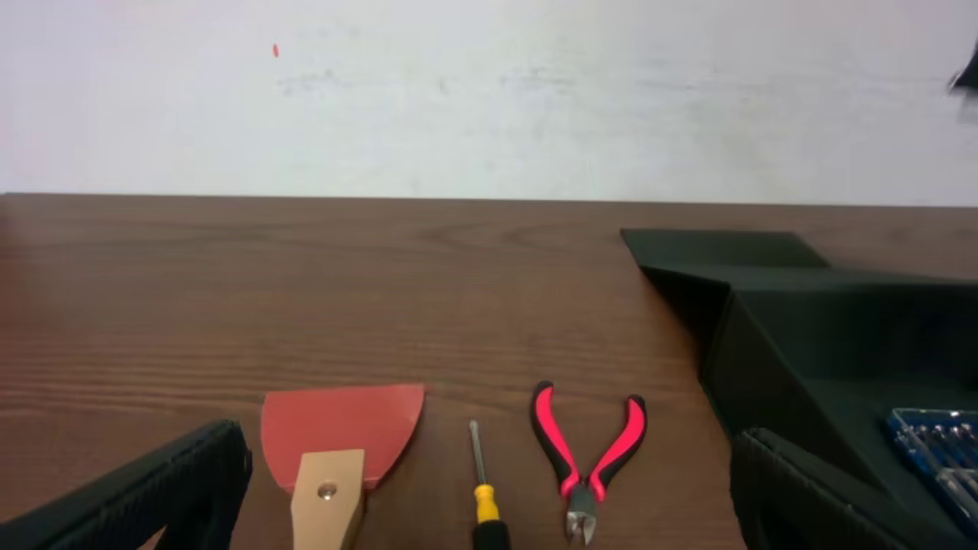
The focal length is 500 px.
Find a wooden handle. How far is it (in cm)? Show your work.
Pixel: (327, 495)
Edges: (292, 498), (361, 501)
Apparent size = sqrt((361 - 292)^2 + (501 - 498)^2) = 69 px
Actual size: about 3.5 cm
Depth = focal length * actual size / apparent size = 500 * 3.5 / 69 = 25.4 cm
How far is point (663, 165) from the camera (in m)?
0.647
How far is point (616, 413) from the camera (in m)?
0.328
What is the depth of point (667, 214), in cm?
60.5
